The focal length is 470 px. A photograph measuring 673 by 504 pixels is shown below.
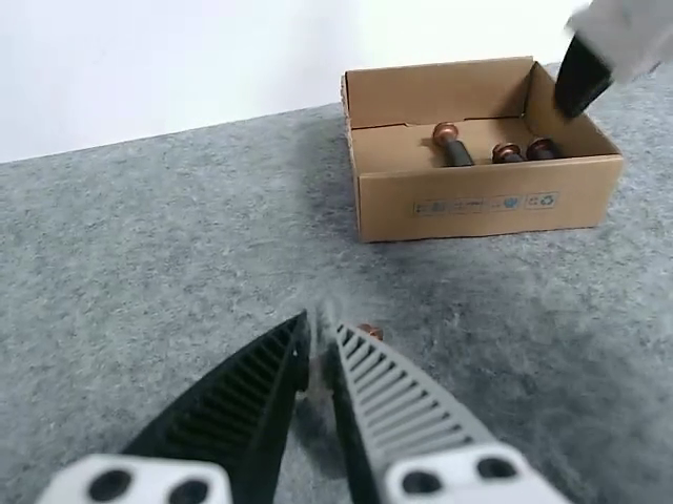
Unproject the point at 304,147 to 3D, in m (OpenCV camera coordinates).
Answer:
(-0.026, -0.085, 0.389)

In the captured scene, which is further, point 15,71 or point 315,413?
point 15,71

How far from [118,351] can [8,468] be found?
6.7cm

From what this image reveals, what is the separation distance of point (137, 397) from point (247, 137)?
24.9cm

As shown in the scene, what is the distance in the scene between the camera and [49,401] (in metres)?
0.23

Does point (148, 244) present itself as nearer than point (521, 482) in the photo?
No

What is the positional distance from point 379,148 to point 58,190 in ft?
0.82

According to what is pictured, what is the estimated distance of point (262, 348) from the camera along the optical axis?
0.11 meters

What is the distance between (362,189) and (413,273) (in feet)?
0.19

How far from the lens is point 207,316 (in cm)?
26.1

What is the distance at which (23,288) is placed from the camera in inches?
11.34

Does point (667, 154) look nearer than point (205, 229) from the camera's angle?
No

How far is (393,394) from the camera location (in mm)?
98

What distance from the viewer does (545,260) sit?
276 millimetres

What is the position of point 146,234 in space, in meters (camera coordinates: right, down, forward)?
(-0.127, -0.011, 0.317)

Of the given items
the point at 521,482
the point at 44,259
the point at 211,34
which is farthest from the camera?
the point at 211,34

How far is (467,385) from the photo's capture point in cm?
21.9

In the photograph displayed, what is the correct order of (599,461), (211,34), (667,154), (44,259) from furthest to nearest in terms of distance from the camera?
(211,34)
(667,154)
(44,259)
(599,461)

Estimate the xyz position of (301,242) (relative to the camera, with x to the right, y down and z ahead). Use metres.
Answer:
(-0.023, -0.006, 0.302)

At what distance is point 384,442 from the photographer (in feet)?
0.28

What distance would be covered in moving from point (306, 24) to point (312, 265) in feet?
0.75

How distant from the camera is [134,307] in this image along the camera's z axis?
0.882 feet

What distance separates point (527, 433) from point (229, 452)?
15.9 cm
